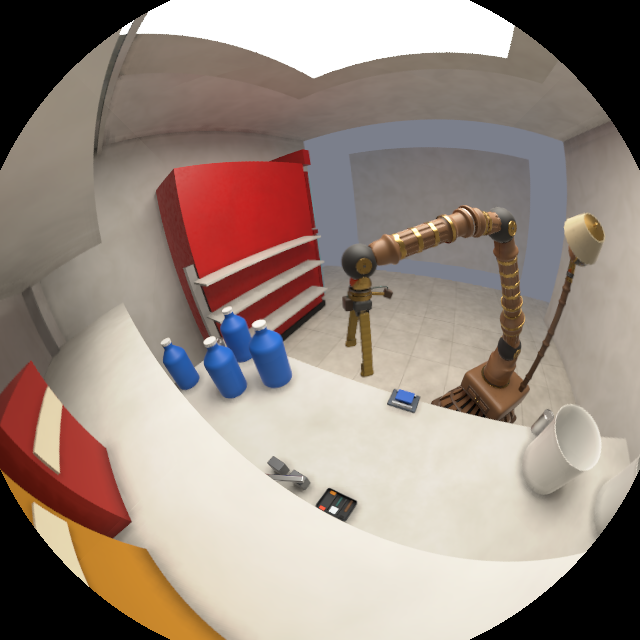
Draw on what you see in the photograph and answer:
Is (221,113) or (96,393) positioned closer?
(96,393)

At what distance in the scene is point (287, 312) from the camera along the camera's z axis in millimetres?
2506

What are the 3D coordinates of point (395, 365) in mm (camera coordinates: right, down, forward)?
(805, 485, 2139)

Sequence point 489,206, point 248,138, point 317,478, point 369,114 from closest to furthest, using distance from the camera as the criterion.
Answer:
point 317,478
point 369,114
point 248,138
point 489,206

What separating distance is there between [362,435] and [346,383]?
1.021ft

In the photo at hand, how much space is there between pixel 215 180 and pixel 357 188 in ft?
15.00

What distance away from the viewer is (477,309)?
109.84 inches

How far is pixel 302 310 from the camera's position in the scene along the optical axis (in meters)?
3.06

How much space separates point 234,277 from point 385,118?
3131 mm

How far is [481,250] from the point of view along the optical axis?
3.95 meters

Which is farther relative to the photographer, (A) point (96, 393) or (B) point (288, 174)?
(B) point (288, 174)

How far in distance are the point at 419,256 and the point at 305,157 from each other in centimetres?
395.9

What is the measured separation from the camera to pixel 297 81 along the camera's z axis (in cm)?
104.2

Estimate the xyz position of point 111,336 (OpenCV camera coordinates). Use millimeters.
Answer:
(-925, 73, 619)

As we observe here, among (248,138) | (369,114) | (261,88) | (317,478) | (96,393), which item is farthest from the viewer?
(248,138)

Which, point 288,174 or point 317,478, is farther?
point 288,174

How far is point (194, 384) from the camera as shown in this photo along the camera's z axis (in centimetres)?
112.4

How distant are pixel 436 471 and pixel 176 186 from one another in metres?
2.42

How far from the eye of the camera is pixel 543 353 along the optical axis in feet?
2.08

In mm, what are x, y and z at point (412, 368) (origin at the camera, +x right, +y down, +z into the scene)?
(973, 510, 2056)

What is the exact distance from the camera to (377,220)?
515.9cm

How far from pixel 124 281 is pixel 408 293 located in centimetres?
409.7

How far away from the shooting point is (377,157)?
4.17 m
